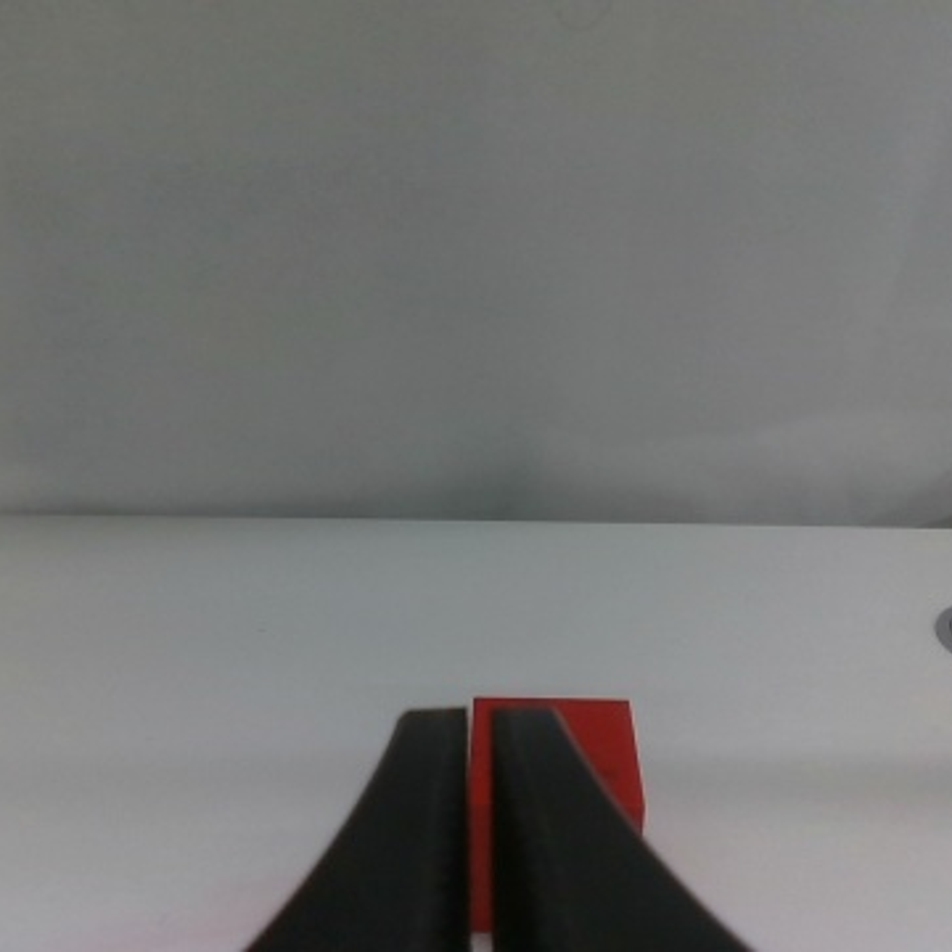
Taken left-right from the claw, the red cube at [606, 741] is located 4.1 cm right.
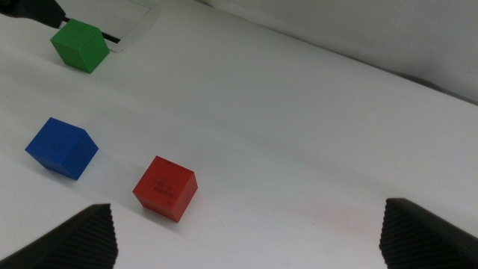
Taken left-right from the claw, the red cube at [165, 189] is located 8.9 cm left.
